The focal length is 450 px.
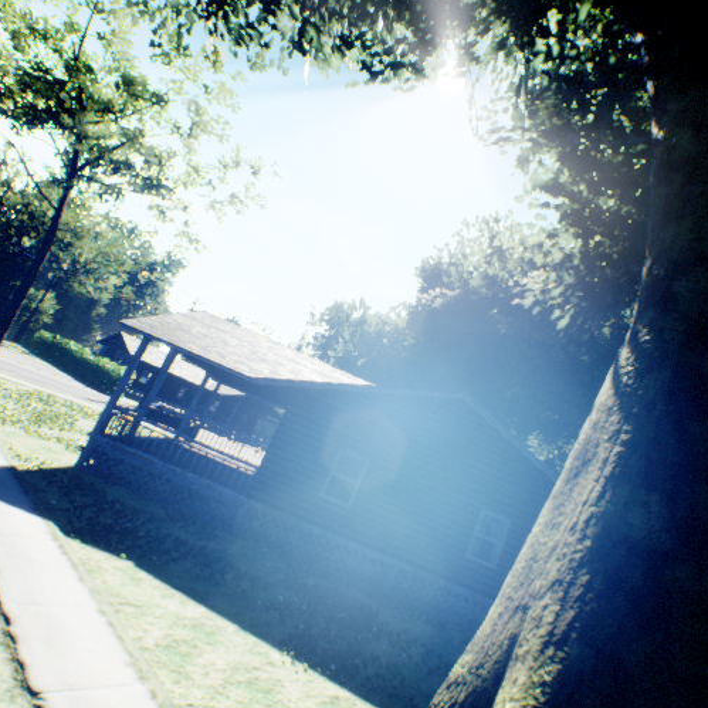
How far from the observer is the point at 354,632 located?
969 centimetres

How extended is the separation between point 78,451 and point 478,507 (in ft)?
44.4

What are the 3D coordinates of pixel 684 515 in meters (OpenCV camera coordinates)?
(3.79, 1.86, 4.89)

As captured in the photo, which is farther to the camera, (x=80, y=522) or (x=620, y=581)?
(x=80, y=522)

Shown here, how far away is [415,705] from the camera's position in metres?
7.41

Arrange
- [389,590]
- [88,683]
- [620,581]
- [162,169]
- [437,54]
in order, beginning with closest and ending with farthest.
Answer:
[620,581] → [88,683] → [389,590] → [437,54] → [162,169]

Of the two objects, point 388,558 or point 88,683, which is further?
point 388,558

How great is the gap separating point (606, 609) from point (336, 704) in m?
4.38

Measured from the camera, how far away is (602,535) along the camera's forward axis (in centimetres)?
507

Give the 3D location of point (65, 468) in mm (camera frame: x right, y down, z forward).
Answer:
(-8053, 3276, 13244)

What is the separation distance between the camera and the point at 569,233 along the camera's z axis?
50.4 feet

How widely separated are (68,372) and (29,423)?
133 feet

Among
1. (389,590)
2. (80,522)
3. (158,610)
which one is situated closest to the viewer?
(158,610)

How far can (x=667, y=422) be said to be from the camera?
209 inches

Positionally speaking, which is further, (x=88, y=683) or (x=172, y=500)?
(x=172, y=500)

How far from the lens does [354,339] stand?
98.7 ft

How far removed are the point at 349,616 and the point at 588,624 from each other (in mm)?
7286

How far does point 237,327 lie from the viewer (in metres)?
20.0

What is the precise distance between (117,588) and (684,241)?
10331mm

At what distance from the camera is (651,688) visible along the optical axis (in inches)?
172

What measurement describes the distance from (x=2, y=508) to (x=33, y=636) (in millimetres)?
4266

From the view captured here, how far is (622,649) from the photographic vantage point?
14.5 ft

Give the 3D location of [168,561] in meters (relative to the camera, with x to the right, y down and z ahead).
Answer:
(-3.82, 4.32, 9.54)
